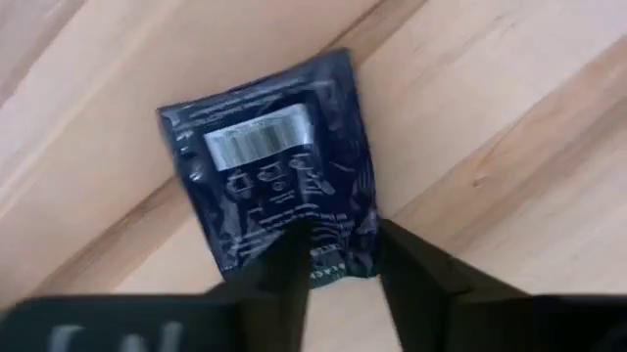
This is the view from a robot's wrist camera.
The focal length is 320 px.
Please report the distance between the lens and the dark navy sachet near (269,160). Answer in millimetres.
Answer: 90 mm.
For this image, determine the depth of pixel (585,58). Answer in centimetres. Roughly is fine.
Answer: Depth: 8 cm.
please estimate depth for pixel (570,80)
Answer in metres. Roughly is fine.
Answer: Around 0.08 m.
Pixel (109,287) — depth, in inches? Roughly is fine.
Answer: It's roughly 5 in from the lens.
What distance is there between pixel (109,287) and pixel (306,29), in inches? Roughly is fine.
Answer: 5 in or so.
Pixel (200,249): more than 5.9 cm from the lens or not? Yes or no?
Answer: Yes.
